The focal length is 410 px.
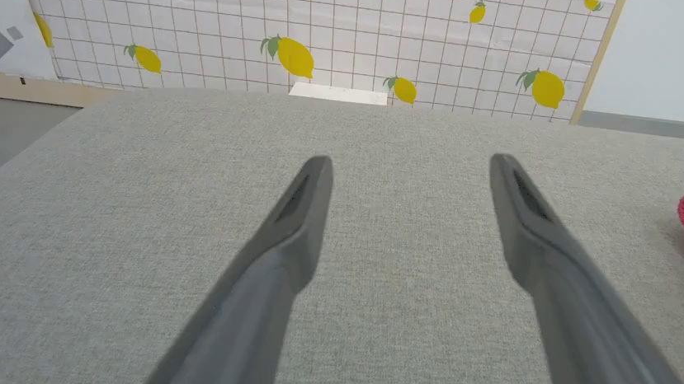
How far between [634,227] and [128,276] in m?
0.34

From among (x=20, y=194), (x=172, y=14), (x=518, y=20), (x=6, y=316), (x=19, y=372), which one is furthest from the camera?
(x=172, y=14)

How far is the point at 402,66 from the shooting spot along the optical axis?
901 mm

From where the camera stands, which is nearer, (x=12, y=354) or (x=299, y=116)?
(x=12, y=354)

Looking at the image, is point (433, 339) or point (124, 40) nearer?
point (433, 339)

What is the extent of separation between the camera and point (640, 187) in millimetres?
327

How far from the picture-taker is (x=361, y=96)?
3.049 feet

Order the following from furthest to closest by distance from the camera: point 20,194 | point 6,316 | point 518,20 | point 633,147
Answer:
point 518,20, point 633,147, point 20,194, point 6,316

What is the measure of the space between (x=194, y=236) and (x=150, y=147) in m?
0.12

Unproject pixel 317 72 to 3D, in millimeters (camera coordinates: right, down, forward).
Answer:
(-61, -282, 938)

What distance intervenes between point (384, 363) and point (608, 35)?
2.959 feet

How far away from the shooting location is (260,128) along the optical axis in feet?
1.26

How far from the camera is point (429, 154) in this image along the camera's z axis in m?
0.35

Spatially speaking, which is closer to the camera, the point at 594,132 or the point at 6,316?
the point at 6,316

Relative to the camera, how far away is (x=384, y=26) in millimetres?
848

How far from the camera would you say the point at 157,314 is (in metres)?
0.23

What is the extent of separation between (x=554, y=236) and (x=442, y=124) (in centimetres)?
32.4

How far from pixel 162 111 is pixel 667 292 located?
443mm

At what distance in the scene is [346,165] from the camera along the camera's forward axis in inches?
13.30

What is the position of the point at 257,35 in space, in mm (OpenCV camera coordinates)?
(-190, -351, 900)

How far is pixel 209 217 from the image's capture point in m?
0.29

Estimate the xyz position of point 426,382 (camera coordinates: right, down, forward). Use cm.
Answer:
(4.0, 9.1, 20.3)
